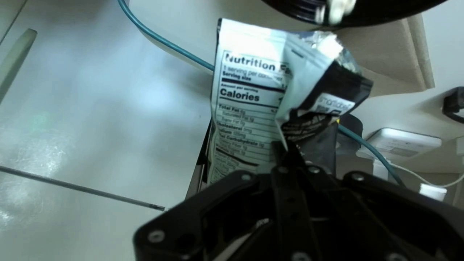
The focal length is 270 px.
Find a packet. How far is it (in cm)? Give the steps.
Location: (284, 91)
Edges: (211, 100), (343, 113)
Apparent span = sqrt((343 - 211)^2 + (113 - 100)^2) = 133 px
Actual span ≈ 7.5 cm
Distance from the camera = focal length * actual span / apparent span = 270 * 7.5 / 133 = 15.2 cm
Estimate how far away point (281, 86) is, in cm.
14.7
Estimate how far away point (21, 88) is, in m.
0.833
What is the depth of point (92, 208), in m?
0.897
